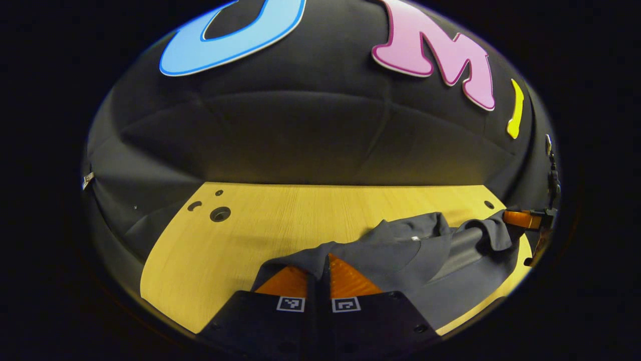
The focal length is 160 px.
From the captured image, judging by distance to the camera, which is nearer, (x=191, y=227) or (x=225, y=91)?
(x=225, y=91)

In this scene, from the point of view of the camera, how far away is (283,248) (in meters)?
0.25

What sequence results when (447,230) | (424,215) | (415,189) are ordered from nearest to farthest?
1. (447,230)
2. (424,215)
3. (415,189)

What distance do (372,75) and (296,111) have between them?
0.466ft

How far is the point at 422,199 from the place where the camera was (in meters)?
0.36

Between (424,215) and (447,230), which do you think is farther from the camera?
(424,215)

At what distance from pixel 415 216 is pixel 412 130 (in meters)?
0.21

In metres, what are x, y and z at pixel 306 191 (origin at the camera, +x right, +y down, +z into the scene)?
(-0.030, 0.019, 0.382)

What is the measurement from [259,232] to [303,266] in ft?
0.64

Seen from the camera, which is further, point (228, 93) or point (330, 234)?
point (330, 234)

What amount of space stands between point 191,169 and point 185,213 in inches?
5.21

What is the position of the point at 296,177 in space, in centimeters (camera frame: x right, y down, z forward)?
(-5.4, -1.8, 37.2)

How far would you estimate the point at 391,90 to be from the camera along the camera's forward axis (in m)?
0.20

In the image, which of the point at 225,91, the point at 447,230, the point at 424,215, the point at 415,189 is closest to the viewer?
the point at 225,91

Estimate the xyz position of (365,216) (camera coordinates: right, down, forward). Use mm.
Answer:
(96, 75, 319)

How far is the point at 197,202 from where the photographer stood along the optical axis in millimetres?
326

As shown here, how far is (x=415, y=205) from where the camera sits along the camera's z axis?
344mm

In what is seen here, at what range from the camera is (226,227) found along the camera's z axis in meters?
0.27

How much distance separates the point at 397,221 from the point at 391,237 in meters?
0.05

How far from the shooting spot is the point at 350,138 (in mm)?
284

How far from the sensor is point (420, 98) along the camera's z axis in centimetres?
20.5

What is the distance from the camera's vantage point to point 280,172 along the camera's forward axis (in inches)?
13.97

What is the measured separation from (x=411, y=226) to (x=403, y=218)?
3.6 cm
